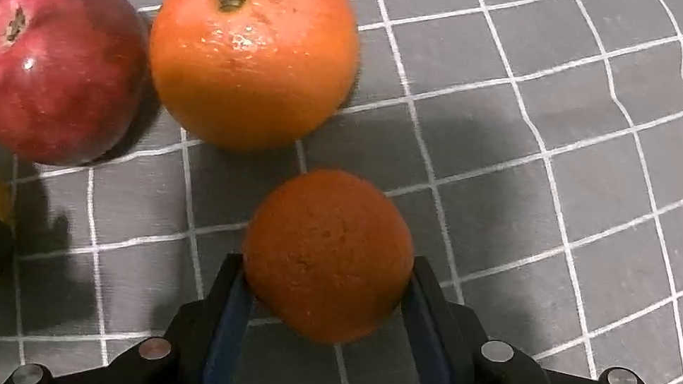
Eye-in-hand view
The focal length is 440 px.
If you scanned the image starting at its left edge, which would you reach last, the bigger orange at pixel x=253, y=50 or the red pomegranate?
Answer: the bigger orange
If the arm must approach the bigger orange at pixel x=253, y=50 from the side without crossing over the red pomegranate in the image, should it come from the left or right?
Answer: right
